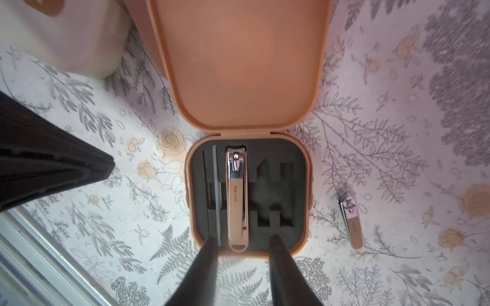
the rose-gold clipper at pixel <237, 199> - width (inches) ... 0.7
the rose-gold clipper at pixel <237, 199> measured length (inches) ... 3.7
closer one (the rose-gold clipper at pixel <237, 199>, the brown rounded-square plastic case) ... brown rounded-square plastic case
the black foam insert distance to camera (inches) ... 5.9
